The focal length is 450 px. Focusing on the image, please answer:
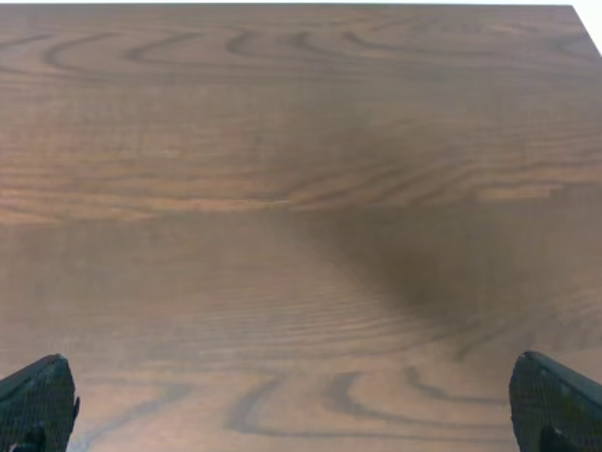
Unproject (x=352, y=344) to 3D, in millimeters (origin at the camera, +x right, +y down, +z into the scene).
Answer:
(51, 117, 449)

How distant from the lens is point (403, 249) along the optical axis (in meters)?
0.502

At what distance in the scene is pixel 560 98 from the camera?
0.635 m

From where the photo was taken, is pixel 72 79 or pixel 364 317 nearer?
pixel 364 317

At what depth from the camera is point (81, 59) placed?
0.572m

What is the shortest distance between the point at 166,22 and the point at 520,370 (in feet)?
2.141

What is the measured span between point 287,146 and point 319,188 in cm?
6.8

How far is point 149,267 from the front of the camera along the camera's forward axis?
459 mm

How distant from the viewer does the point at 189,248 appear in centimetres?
47.4

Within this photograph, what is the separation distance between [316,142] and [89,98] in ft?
0.938

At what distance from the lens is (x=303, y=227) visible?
50.0 cm

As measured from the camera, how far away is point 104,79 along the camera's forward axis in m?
0.561

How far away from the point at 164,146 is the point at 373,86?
0.284 meters

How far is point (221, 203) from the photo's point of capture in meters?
0.502

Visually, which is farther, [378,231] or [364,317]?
[378,231]

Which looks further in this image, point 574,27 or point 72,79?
point 574,27

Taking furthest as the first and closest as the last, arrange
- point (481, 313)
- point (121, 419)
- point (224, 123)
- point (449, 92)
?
1. point (449, 92)
2. point (224, 123)
3. point (481, 313)
4. point (121, 419)

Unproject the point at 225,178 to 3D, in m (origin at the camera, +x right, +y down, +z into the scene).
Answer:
(-0.086, -0.054, 0.516)

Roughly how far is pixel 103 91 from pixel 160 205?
18.3 cm

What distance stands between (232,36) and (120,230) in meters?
0.318

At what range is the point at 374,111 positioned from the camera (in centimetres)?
58.6

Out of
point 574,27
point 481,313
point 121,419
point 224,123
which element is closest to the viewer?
point 121,419

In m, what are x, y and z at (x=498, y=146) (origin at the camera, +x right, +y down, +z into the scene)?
(0.252, -0.101, 0.583)
